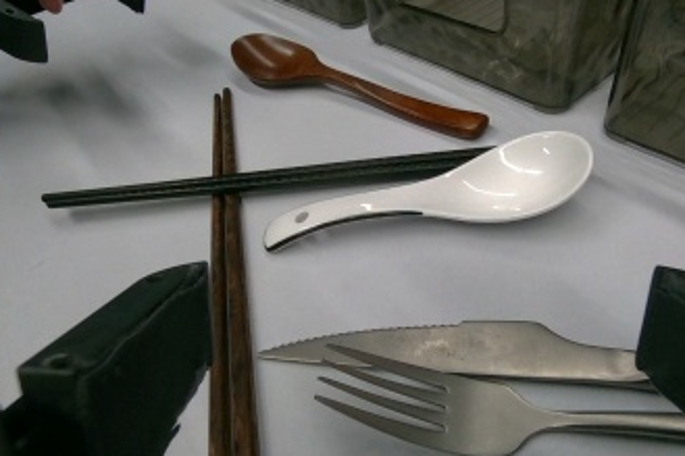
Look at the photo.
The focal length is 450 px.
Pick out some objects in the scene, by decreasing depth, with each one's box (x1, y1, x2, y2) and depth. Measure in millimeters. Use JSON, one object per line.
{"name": "brown wooden spoon", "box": [231, 33, 489, 140], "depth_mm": 273}
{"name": "black chopstick", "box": [42, 148, 489, 208], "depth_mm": 207}
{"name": "white spoon", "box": [264, 131, 593, 250], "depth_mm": 180}
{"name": "metal knife", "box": [258, 321, 654, 391], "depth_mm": 147}

